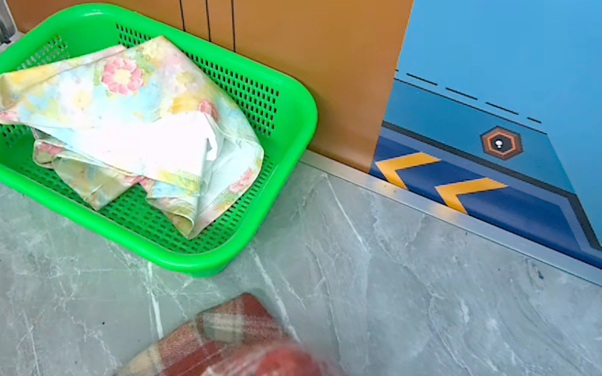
<question>checking depth order, the spot at pixel 106,111 or the spot at pixel 115,349 nearer the camera?</question>
<answer>spot at pixel 115,349</answer>
<question>So how far away from us is the spot at pixel 15,49 in this picture? Use centimeters. Number only.</question>
<answer>61</answer>
<question>So which is further, the spot at pixel 562,84 or the spot at pixel 544,175?</question>
<answer>spot at pixel 544,175</answer>
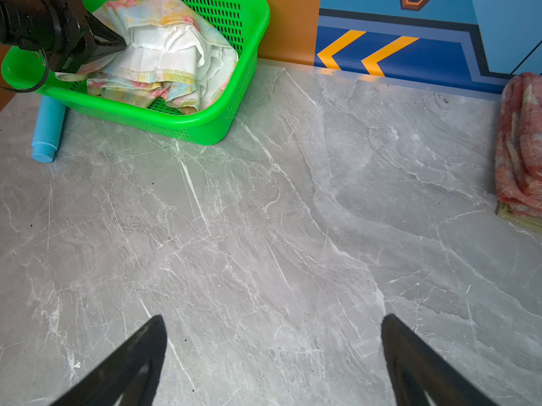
<question>checking depth order, the spot at pixel 480,281 or the spot at pixel 502,55 nearer the camera?</question>
<answer>spot at pixel 480,281</answer>
<question>So how far away from us is the spot at pixel 478,144 in this picture? Use centimeters. Number only.</question>
<answer>34</answer>
<question>So which is further, the spot at pixel 246,81 or the spot at pixel 472,370?</question>
<answer>spot at pixel 246,81</answer>
